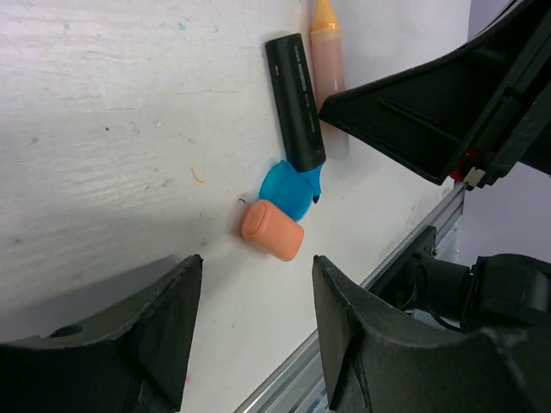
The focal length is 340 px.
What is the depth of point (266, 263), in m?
0.204
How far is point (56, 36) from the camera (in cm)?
10.5
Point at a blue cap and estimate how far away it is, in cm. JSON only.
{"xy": [284, 188], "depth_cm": 19.4}
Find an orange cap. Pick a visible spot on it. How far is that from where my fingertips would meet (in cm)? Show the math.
Where the fingertips would meet: pixel (262, 264), depth ≈ 14.8 cm
Orange cap: pixel (267, 227), depth ≈ 17.3 cm
Forward = object depth − fingertip depth = 17.3 − 14.8 = 2.5 cm
Right of the fingertips ≈ 0.1 cm
Down from the fingertips ≈ -1.5 cm
Total distance = √(forward² + right² + down²) = √(2.5² + 0.1² + (-1.5)²) = 2.9 cm
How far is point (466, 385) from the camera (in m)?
0.041
